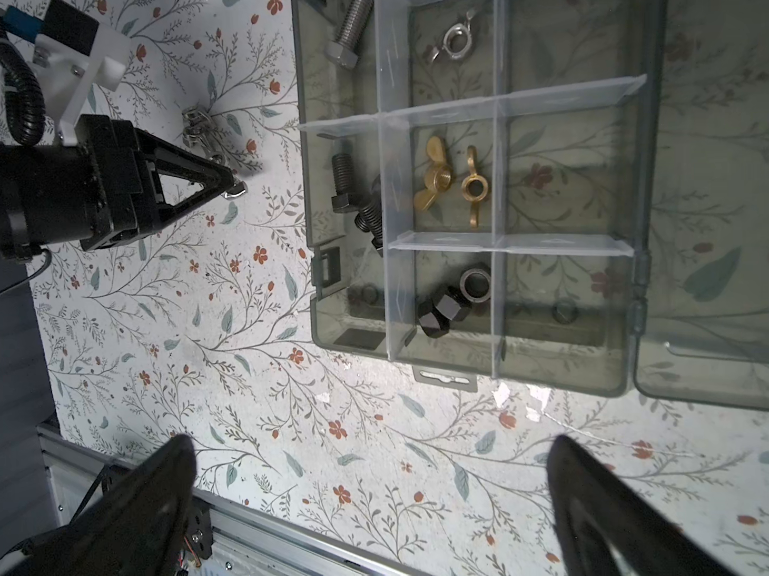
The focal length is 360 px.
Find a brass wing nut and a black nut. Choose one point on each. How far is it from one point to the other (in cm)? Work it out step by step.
Brass wing nut: pixel (476, 184), depth ~ 24.2 cm
Black nut: pixel (451, 303), depth ~ 23.9 cm
Gap across the image ~ 7.7 cm
Depth gap = 24.2 - 23.9 = 0.3 cm
Total distance = sqrt(gap across the image**2 + depth gap**2) = sqrt(7.7**2 + 0.3**2) = 7.7 cm
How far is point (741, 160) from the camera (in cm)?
18.8
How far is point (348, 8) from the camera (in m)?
0.25
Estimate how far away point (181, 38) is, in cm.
33.6
